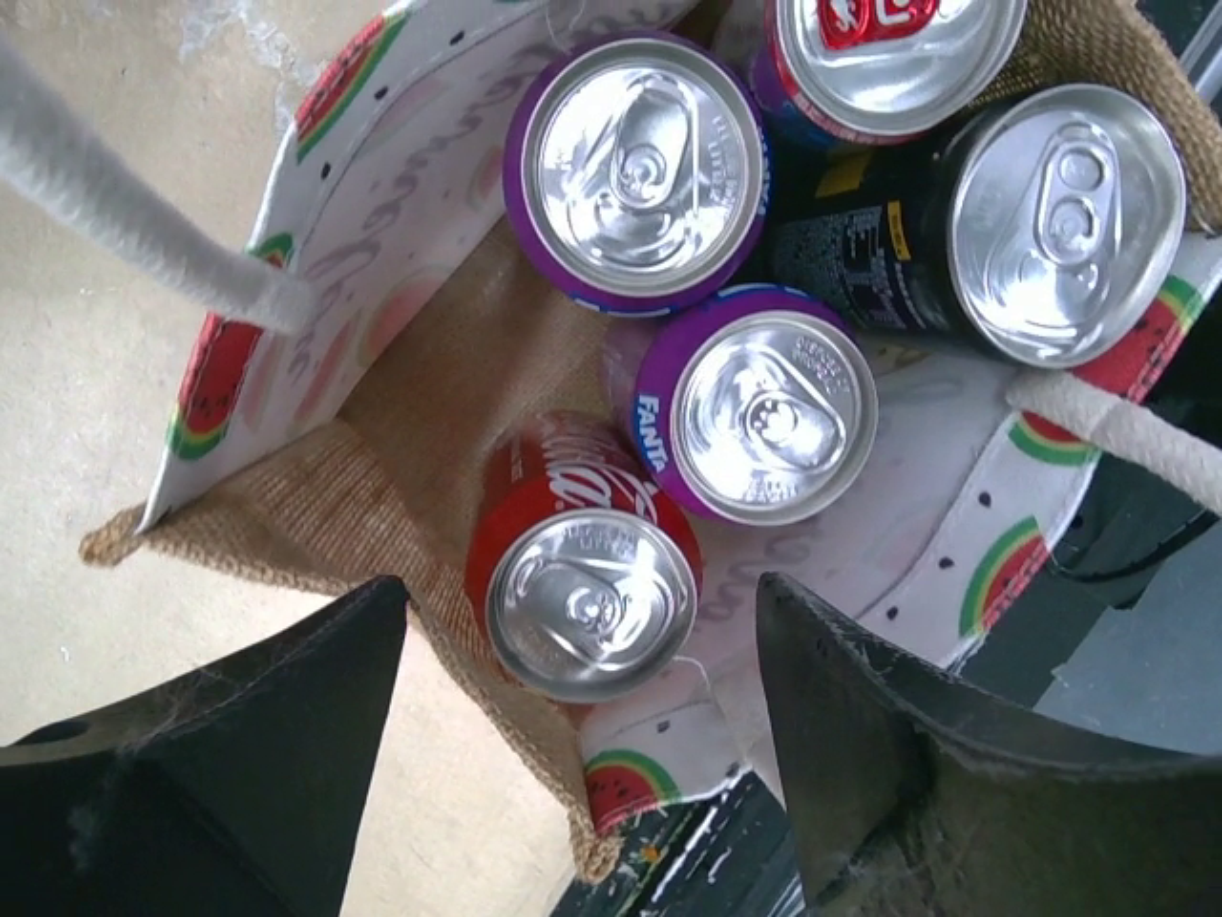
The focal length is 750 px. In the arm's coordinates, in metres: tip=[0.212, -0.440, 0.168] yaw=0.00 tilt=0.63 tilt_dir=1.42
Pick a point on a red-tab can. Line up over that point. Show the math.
Red-tab can: pixel (583, 562)
Where the gripper would land: (568, 536)
Error right in the picture ≈ 0.003 m
Error up in the picture ≈ -0.007 m
Picture right, in the arm's axes = (cos(yaw), sin(yaw)) = (cos(0.00), sin(0.00)) = (1.000, 0.000)
Picture up, in the arm's axes = (-sin(yaw), cos(yaw)) = (0.000, 1.000)
Move = error right × picture right + error up × picture up = 0.003 × (1.000, 0.000) + (-0.007) × (0.000, 1.000) = (0.003, -0.007) m
Goal = tip + move = (0.212, -0.440) + (0.003, -0.007) = (0.215, -0.447) m
Distance to move = √(0.003² + (-0.007)²) = 0.008 m
Lined up already (within 0.02 m)? 0.008 < 0.02, so yes
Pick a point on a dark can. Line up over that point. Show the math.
Dark can: pixel (1012, 237)
Where the gripper would land: (568, 536)
Error right in the picture ≈ 0.087 m
Error up in the picture ≈ 0.070 m
Picture right, in the arm's axes = (cos(yaw), sin(yaw)) = (cos(0.00), sin(0.00)) = (1.000, 0.000)
Picture up, in the arm's axes = (-sin(yaw), cos(yaw)) = (0.000, 1.000)
Move = error right × picture right + error up × picture up = 0.087 × (1.000, 0.000) + 0.070 × (0.000, 1.000) = (0.087, 0.070) m
Goal = tip + move = (0.212, -0.440) + (0.087, 0.070) = (0.299, -0.370) m
Distance to move = √(0.087² + 0.070²) = 0.112 m
Lined up already (within 0.02 m)? 0.112 ≥ 0.02, so no
